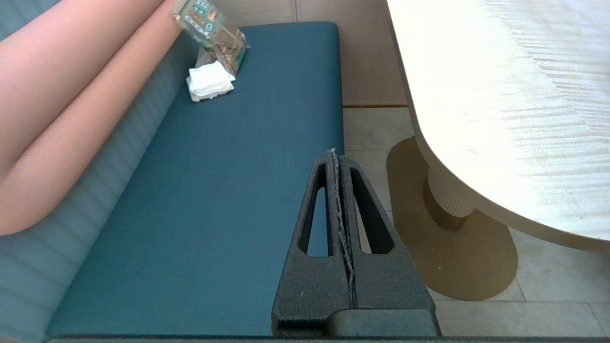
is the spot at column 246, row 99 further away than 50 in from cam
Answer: No
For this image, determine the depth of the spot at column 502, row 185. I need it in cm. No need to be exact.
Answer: 30 cm
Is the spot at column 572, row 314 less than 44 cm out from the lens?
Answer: No
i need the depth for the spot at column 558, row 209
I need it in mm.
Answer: 284 mm
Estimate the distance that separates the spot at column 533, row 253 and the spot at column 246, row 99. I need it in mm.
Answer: 1095 mm
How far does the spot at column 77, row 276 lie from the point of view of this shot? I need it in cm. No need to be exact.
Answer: 60 cm
